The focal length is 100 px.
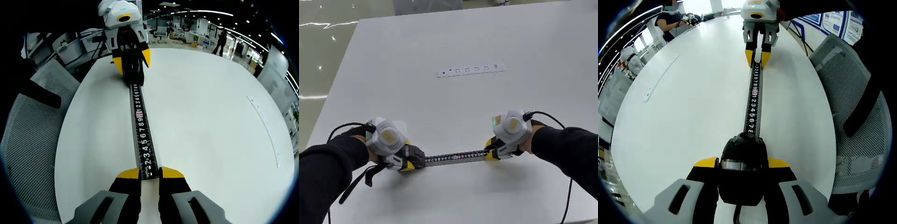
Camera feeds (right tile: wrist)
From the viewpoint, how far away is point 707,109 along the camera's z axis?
0.667 feet

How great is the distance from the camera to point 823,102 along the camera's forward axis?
0.194 m

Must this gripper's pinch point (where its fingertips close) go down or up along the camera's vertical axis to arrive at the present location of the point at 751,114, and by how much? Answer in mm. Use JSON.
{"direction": "up", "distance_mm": 57}

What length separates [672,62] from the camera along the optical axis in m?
0.344

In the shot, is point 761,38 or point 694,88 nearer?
point 694,88

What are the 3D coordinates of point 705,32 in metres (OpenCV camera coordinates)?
(-0.300, -0.615, 0.519)

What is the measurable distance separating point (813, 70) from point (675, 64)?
0.554 metres

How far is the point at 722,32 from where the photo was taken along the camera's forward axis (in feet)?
1.493

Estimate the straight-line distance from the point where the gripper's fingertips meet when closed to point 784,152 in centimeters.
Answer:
7.9

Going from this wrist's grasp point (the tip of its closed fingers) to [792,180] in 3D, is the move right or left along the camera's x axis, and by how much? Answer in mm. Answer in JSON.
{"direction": "right", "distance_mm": 36}

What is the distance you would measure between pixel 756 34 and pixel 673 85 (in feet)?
0.968

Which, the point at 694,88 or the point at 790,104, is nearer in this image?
the point at 790,104

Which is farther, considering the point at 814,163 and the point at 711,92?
the point at 711,92

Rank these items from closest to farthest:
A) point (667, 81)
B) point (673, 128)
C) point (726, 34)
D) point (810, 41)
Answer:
point (673, 128) < point (667, 81) < point (726, 34) < point (810, 41)

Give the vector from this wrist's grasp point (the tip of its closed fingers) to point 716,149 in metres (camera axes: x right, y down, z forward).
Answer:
(-0.054, 0.007, 0.049)

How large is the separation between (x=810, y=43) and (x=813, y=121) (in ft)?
9.429

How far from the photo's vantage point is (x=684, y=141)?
0.568 ft

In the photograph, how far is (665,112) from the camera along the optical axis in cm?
20.8

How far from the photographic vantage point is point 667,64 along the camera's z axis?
343mm

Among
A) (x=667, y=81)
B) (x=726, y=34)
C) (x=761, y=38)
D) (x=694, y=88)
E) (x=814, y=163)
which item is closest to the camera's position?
(x=814, y=163)

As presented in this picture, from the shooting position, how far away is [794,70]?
24.5cm

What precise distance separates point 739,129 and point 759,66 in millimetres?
172

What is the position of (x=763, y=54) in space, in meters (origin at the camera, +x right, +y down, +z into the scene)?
(0.045, -0.144, 0.208)

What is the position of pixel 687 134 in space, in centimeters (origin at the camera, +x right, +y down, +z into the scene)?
(-12.0, 4.3, 18.0)

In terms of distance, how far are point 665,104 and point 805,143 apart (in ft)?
1.202

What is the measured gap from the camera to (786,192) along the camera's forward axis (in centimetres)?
4.8

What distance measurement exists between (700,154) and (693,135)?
0.042 meters
